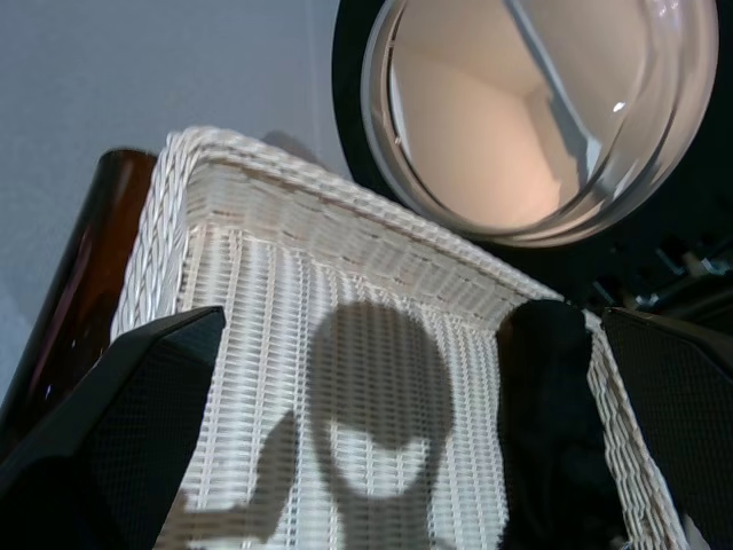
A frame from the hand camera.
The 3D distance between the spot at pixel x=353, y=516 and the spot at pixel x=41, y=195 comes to 0.554 m.
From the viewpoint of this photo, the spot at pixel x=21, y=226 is 0.535 m away.
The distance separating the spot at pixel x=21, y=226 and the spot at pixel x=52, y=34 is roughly 0.328 m.
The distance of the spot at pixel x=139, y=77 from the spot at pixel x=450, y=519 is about 0.749 m.
